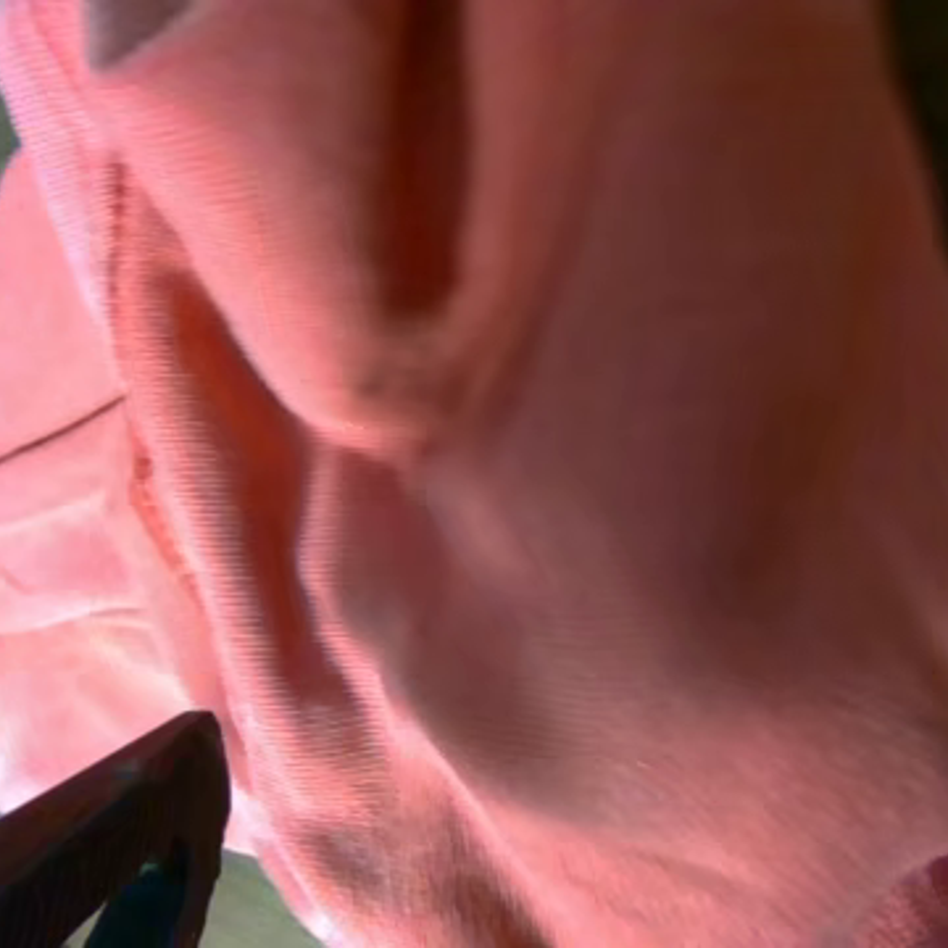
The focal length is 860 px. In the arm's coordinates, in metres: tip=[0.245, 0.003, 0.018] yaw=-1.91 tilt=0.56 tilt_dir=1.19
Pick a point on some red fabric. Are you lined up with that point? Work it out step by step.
Red fabric: pixel (446, 433)
Going straight down, the gripper lands at: (585, 784)
Error right in the picture ≈ -0.019 m
Error up in the picture ≈ 0.038 m
Picture right, in the arm's axes = (cos(yaw), sin(yaw)) = (cos(-1.91), sin(-1.91)) = (-0.333, -0.943)
Picture up, in the arm's axes = (-sin(yaw), cos(yaw)) = (0.943, -0.333)
Move = error right × picture right + error up × picture up = -0.019 × (-0.333, -0.943) + 0.038 × (0.943, -0.333) = (0.042, 0.005) m
Goal = tip + move = (0.245, 0.003) + (0.042, 0.005) = (0.287, 0.008) m
Distance to move = √(0.042² + 0.005²) = 0.042 m
Lined up (within 0.02 m)? 0.042 ≥ 0.02, so no
